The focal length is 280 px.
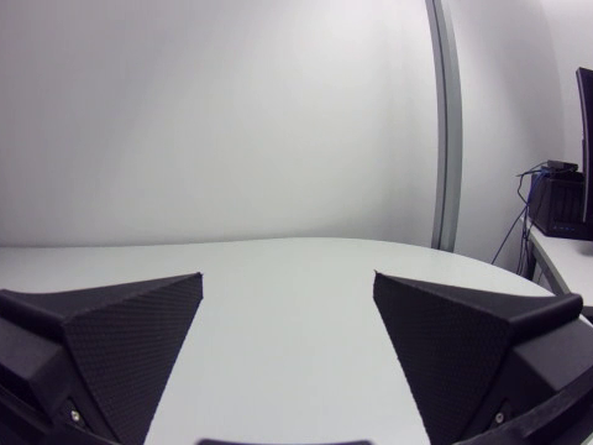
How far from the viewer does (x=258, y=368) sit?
0.989ft

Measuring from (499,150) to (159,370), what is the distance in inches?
51.17

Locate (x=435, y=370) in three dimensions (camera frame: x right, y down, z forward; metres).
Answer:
(0.042, 0.045, 0.069)

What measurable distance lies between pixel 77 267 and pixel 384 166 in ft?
3.018

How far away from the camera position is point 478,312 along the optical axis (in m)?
0.055

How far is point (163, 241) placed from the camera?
0.748 m

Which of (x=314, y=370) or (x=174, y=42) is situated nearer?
(x=314, y=370)

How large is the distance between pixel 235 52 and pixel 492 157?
1.038 meters

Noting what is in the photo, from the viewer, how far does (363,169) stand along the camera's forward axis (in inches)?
32.41

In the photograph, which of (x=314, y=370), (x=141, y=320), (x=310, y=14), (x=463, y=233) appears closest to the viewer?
(x=141, y=320)

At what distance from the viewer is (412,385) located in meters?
0.082

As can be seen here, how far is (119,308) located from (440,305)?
0.084 m

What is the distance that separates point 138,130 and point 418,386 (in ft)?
2.635

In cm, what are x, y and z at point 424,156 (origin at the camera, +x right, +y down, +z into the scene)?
(43.0, -21.7, 85.7)

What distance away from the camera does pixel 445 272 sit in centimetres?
52.8

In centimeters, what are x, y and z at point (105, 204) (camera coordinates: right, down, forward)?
(-55.3, -4.5, 68.1)

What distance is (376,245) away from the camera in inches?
28.09

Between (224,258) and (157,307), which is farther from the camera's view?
(224,258)

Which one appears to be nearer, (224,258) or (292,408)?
(292,408)

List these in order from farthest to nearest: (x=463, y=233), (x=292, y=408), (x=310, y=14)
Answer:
(x=463, y=233)
(x=310, y=14)
(x=292, y=408)

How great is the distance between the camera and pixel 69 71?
540 millimetres

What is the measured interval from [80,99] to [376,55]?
906mm

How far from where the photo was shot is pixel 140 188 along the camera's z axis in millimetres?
695
